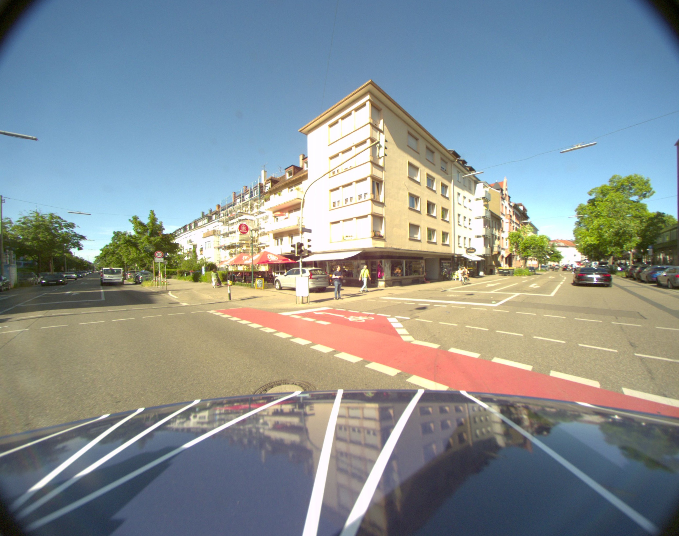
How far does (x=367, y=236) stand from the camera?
17730 mm

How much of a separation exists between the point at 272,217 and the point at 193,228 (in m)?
33.4

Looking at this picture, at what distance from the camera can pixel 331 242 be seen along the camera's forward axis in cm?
2035

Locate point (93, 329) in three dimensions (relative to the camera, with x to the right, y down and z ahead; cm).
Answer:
(-717, 170, 692)

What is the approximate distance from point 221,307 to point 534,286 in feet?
69.3

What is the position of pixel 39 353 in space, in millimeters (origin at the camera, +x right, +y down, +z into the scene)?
(-6147, 1695, 4867)

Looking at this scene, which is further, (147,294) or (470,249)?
(470,249)

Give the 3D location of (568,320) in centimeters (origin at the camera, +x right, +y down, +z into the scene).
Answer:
(705, 153, 739)

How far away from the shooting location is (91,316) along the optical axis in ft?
29.5

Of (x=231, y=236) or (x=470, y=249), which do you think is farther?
(x=231, y=236)

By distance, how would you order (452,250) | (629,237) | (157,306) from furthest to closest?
1. (629,237)
2. (452,250)
3. (157,306)

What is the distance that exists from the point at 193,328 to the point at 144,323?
2157mm

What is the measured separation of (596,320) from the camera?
730 cm

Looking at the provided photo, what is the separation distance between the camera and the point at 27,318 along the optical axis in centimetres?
864

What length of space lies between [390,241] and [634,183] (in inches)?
2285

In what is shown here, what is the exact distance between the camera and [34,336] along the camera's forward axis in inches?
244

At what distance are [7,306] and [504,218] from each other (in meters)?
63.9

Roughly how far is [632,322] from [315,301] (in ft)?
37.2

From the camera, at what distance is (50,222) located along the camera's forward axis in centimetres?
3804

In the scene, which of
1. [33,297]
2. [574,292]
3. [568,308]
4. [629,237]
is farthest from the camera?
[629,237]

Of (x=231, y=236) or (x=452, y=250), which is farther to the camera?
(x=231, y=236)

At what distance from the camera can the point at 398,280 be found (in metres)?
19.9

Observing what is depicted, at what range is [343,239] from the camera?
19.3 meters
